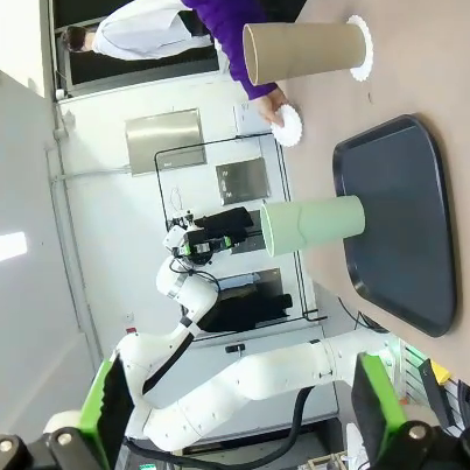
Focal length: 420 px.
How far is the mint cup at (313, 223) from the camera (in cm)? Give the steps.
Real size ~ 6.7 cm
Edge pixels: (309, 201), (317, 243)
Size in the image = sqrt((317 - 309)**2 + (243 - 201)**2) = 43 px
Depth = focal length * real size / size in the image = 420 * 6.7 / 43 = 65.4 cm
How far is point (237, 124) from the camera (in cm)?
420.1
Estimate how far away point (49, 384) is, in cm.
308.0
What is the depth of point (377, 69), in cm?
50.1
